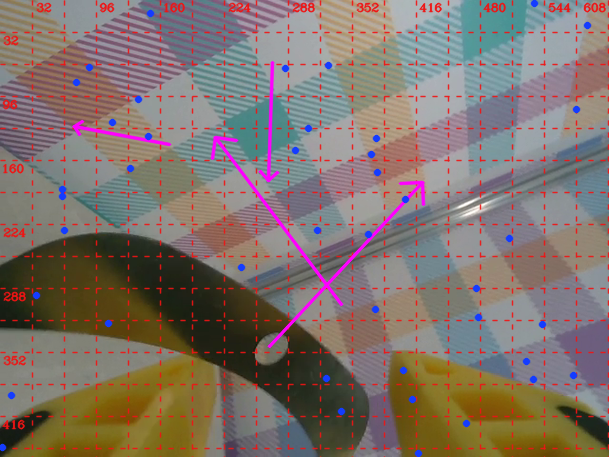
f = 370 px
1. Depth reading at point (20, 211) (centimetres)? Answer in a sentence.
From the lens, point (20, 211) is about 46.6 centimeters away.
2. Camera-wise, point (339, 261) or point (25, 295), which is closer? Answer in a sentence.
Of point (339, 261) and point (25, 295), the shallower in depth is point (25, 295).
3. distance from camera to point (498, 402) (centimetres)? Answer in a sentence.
The image puts point (498, 402) at a depth of 7.1 centimeters.
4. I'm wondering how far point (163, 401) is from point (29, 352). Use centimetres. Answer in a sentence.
Between point (29, 352) and point (163, 401), the distance is 44.4 centimeters.
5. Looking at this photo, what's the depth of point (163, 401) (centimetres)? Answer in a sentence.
The camera is separated from point (163, 401) by 6.7 centimeters.
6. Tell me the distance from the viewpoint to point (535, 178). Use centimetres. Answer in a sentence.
From where the picture was taken, point (535, 178) is about 76.6 centimeters away.
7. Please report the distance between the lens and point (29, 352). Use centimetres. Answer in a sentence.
In this image, the depth of point (29, 352) is roughly 40.4 centimeters.
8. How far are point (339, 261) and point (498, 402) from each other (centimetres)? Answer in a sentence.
Going straight from point (339, 261) to point (498, 402) covers 77.3 centimeters.
